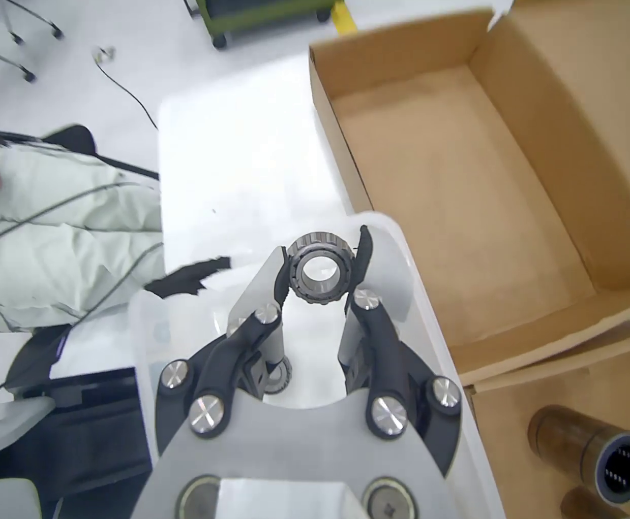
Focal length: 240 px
The spot at pixel [273, 315] is at a depth of 85 mm.
The photo places the spot at pixel [331, 21] at a depth of 1020 mm.
The distance from the camera to the spot at pixel [465, 250] comes out to 233 mm.
Looking through the camera, the spot at pixel [311, 144] is about 281 mm away.
The spot at pixel [154, 145] is at a depth of 959 mm.
